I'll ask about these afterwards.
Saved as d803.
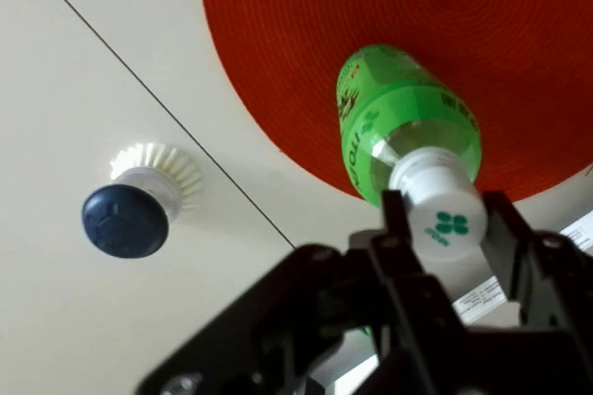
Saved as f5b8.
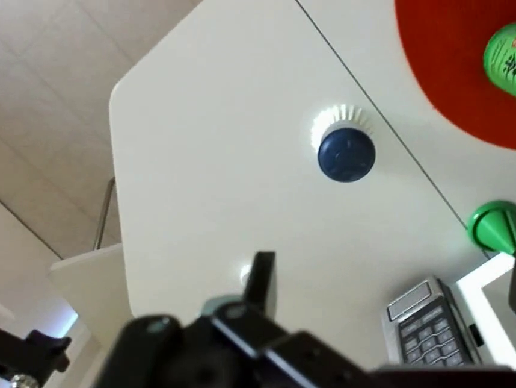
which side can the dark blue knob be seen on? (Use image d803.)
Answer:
Left.
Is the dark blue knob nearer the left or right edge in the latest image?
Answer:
Right.
